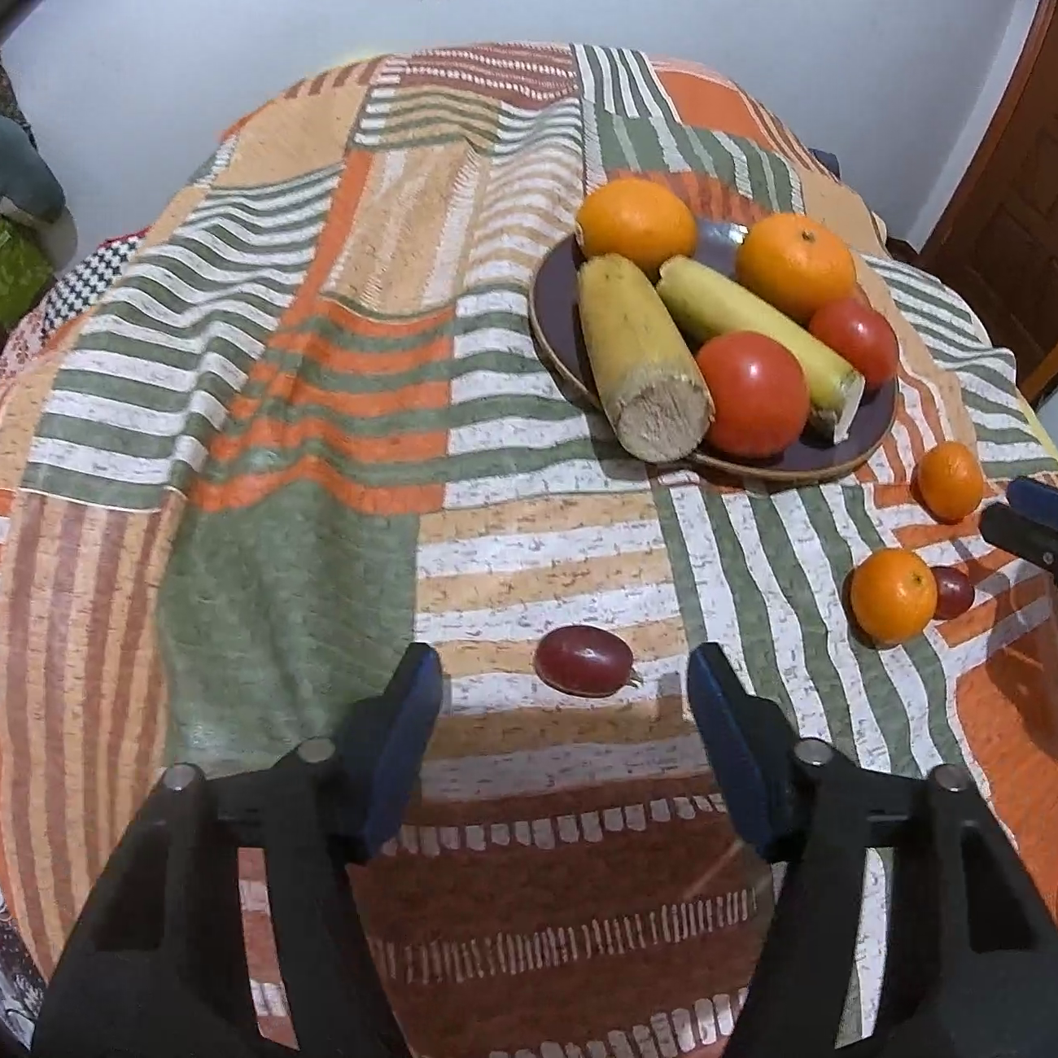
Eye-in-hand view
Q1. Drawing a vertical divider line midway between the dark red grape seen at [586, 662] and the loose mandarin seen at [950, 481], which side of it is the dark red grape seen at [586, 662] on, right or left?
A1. left

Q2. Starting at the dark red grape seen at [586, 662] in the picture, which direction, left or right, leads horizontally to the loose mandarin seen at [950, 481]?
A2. right

